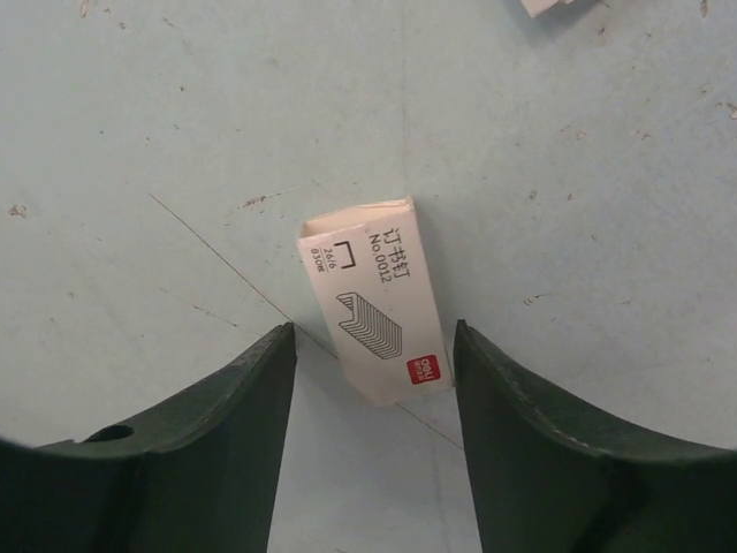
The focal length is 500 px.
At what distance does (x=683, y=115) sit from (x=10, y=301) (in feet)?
0.640

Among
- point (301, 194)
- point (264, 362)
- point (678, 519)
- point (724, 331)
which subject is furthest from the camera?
point (724, 331)

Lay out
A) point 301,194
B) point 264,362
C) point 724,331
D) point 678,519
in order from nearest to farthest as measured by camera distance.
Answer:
point 678,519, point 264,362, point 301,194, point 724,331

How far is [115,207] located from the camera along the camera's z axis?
0.442 ft

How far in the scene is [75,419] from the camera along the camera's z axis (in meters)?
0.164

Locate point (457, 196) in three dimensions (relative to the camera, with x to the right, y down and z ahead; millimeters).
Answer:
(25, -22, 137)

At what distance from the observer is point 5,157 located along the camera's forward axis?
12.8 centimetres

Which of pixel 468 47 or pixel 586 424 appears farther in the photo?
pixel 468 47

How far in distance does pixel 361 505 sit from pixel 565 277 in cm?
11.2

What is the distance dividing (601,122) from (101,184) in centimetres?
13.3

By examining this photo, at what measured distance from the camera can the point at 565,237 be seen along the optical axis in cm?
14.3

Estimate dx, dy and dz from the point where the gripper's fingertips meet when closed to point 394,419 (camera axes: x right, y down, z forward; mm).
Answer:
(7, 32, 19)

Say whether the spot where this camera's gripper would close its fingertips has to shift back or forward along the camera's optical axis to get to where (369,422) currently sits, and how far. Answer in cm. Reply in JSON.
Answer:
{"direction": "forward", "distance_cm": 1.9}

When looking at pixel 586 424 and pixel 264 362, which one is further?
pixel 264 362

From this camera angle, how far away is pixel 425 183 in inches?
5.31

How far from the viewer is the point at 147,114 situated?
12.5 centimetres

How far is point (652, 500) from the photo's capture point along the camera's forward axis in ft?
0.162

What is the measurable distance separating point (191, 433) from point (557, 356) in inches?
4.91

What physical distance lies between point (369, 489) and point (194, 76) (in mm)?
147

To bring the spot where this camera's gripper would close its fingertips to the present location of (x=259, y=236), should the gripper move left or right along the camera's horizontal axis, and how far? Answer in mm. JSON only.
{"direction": "left", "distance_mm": 32}

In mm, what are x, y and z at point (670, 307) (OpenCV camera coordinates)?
(96, 10, 154)

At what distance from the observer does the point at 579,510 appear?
2.38 inches

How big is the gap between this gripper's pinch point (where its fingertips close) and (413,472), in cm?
6.4

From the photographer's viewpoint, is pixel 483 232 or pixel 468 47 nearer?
pixel 468 47

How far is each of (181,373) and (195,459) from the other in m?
0.095

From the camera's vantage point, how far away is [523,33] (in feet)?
0.394

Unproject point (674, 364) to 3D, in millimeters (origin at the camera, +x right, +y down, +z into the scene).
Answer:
(103, 30, 164)
